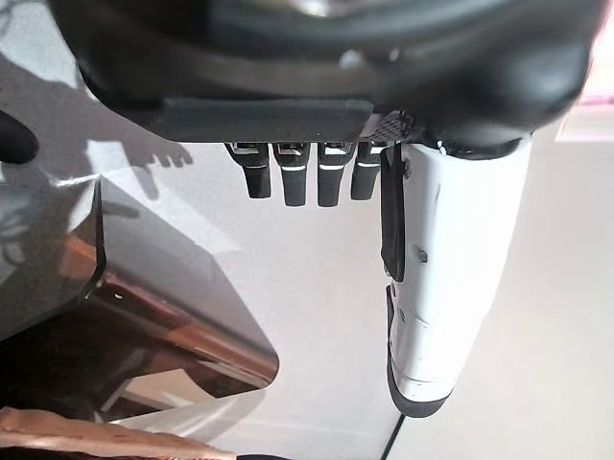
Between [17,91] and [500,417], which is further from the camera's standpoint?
[500,417]

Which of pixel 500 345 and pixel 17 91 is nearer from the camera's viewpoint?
pixel 17 91

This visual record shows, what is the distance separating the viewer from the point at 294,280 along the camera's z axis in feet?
2.926

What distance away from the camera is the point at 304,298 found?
0.945m

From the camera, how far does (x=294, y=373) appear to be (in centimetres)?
100.1

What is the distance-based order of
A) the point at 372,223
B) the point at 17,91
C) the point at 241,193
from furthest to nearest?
the point at 372,223 → the point at 241,193 → the point at 17,91

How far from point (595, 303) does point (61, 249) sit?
5.071ft

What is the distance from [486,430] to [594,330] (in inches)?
21.55

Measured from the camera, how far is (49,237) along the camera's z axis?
18.98 inches

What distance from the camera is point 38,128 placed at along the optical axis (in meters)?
0.446

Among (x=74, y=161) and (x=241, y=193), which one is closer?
(x=74, y=161)

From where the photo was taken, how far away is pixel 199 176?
24.61 inches

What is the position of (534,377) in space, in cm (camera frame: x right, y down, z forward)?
(81.0, 55.9, 115.0)

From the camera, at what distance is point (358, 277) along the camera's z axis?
1.112 meters

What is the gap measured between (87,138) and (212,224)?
26.6cm

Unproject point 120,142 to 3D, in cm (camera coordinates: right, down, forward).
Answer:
(-32.4, -13.9, 51.7)

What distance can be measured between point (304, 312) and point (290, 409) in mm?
350

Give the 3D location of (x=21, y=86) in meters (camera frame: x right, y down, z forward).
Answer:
(-0.404, -0.192, 0.425)

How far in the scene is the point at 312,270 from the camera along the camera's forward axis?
0.939 m

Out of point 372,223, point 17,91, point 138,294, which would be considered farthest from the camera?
point 372,223

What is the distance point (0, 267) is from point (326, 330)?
83.8 centimetres

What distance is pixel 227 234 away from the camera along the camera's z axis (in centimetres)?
70.5

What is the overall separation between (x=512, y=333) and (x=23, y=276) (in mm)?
1461
